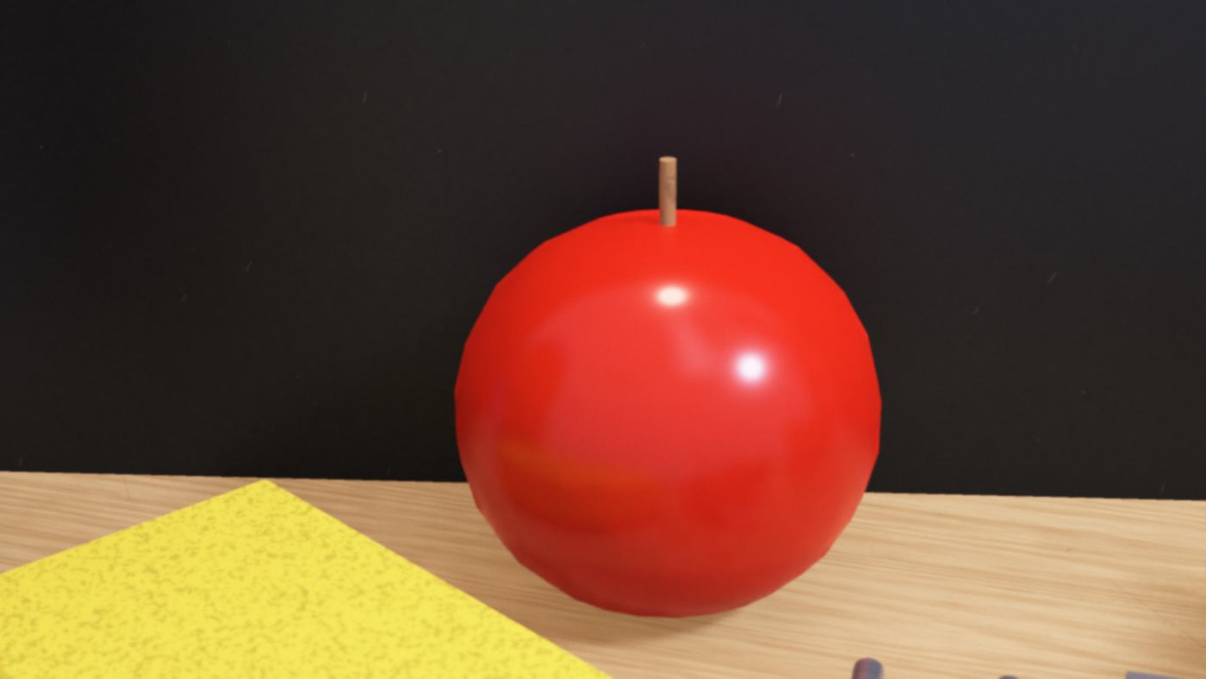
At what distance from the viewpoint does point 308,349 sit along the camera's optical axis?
0.986 feet

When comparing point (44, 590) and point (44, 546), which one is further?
point (44, 546)

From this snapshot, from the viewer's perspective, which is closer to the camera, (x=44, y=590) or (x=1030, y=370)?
(x=44, y=590)

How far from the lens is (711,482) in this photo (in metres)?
0.229

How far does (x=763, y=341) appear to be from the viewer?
23.3 cm

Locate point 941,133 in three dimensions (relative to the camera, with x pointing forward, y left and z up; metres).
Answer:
(0.277, -0.057, 0.035)

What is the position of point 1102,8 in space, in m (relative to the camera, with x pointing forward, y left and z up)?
(0.268, -0.082, 0.054)

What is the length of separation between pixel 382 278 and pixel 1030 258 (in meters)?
0.114

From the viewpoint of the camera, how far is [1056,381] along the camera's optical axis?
0.958 ft

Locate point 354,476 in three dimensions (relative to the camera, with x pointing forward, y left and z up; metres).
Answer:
(0.309, 0.047, -0.026)

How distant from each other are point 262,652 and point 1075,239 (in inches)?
6.19

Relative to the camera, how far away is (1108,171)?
0.278 metres

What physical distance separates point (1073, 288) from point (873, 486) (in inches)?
2.01

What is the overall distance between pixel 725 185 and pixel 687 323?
0.058 meters

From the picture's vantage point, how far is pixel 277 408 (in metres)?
0.305

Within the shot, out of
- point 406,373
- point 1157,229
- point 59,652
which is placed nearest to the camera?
point 59,652

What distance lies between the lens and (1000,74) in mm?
273

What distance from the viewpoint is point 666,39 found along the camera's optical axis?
0.903 feet

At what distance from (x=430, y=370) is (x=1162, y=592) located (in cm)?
13.2

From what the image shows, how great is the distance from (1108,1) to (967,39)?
2.3 centimetres

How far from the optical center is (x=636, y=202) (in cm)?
28.6

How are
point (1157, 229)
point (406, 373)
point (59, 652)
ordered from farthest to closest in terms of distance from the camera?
point (406, 373) > point (1157, 229) > point (59, 652)
